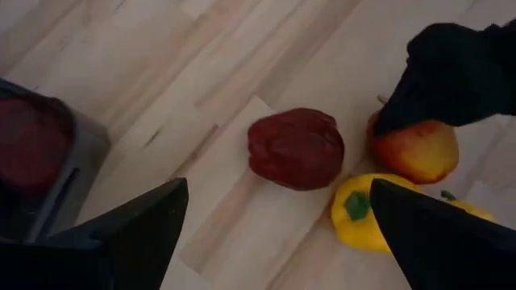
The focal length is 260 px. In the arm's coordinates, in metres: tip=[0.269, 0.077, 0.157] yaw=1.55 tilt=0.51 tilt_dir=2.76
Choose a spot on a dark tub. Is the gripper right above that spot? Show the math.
Dark tub: at (48, 181)
Spot straight below the gripper: (240, 186)
Error right in the image ≈ -0.145 m
Error up in the image ≈ 0.006 m
Image right, in the arm's axes = (cos(yaw), sin(yaw)) = (cos(1.55), sin(1.55)) = (0.021, 1.000)
Image up, in the arm's axes = (-sin(yaw), cos(yaw)) = (-1.000, 0.021)
Move = error right × image right + error up × image up = -0.145 × (0.021, 1.000) + 0.006 × (-1.000, 0.021) = (-0.009, -0.145) m
Target = tip + move = (0.269, 0.077) + (-0.009, -0.145) = (0.260, -0.068) m
Length of the move = √((-0.009)² + (-0.145)²) = 0.145 m
Lined up (within 0.02 m)? 0.145 ≥ 0.02, so no
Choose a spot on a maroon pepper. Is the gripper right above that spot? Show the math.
Maroon pepper: at (297, 149)
Spot straight below the gripper: (240, 186)
Error right in the image ≈ 0.037 m
Error up in the image ≈ 0.030 m
Image right, in the arm's axes = (cos(yaw), sin(yaw)) = (cos(1.55), sin(1.55)) = (0.021, 1.000)
Image up, in the arm's axes = (-sin(yaw), cos(yaw)) = (-1.000, 0.021)
Move = error right × image right + error up × image up = 0.037 × (0.021, 1.000) + 0.030 × (-1.000, 0.021) = (-0.029, 0.038) m
Target = tip + move = (0.269, 0.077) + (-0.029, 0.038) = (0.240, 0.115) m
Length of the move = √((-0.029)² + 0.038²) = 0.048 m
Lined up (within 0.02 m)? 0.048 ≥ 0.02, so no
